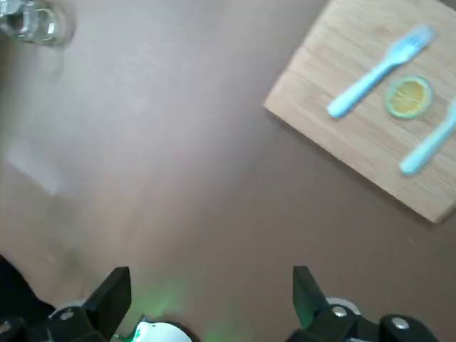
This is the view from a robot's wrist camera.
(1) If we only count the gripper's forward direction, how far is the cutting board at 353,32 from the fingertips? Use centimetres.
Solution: 27.8 cm
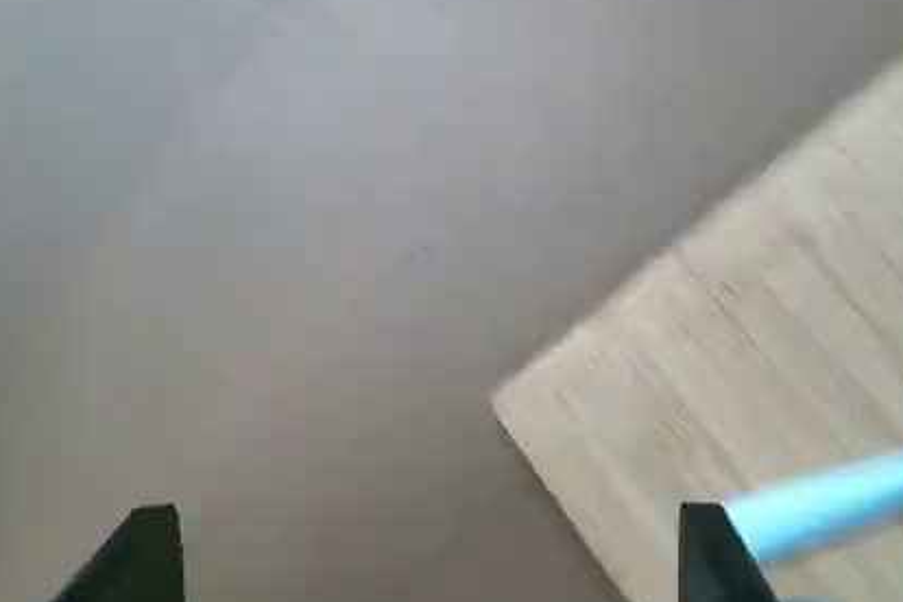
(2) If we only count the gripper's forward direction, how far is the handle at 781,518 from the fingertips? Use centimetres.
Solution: 16.5 cm
